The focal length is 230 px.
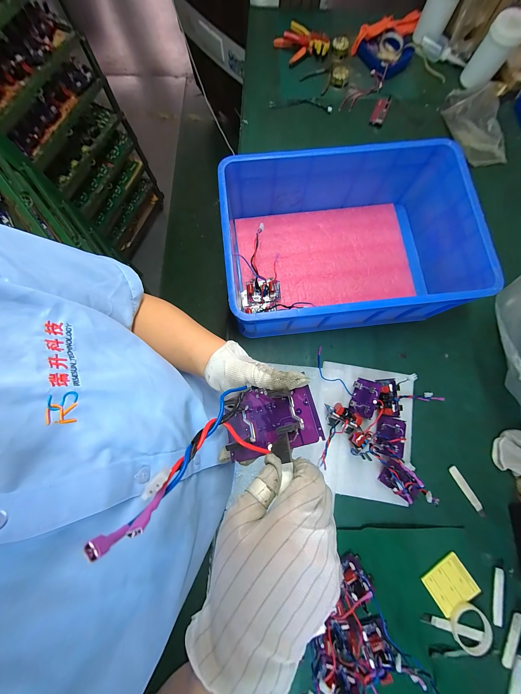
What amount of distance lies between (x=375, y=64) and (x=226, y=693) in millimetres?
1586

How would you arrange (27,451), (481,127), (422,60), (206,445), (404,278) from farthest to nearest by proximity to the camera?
1. (422,60)
2. (481,127)
3. (404,278)
4. (206,445)
5. (27,451)

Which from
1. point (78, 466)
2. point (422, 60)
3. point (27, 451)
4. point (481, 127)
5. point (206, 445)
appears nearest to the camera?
point (27, 451)

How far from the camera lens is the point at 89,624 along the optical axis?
15.2 cm

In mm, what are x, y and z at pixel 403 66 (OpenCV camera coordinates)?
(547, -1078, 884)

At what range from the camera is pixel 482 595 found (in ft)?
1.89

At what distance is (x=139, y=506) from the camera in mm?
190

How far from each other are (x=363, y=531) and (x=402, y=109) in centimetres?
141.9

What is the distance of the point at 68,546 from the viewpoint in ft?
0.50

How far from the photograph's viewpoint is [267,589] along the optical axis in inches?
5.63

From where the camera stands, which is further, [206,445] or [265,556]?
[206,445]

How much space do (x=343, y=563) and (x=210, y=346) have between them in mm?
655

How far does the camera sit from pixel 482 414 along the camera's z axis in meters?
0.66

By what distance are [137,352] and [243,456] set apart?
150 millimetres

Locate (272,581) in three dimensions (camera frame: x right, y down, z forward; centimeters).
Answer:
(0.8, 14.6, 14.4)

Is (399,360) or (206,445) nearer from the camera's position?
(206,445)

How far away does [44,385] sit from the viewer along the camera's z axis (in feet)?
0.50

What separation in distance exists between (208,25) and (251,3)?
384 millimetres

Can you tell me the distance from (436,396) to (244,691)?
0.74 metres

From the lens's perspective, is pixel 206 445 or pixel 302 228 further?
pixel 302 228

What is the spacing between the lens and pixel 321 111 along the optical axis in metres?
0.86

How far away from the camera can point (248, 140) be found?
853 mm

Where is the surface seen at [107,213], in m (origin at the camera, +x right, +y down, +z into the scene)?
(-0.806, -0.702, 1.204)
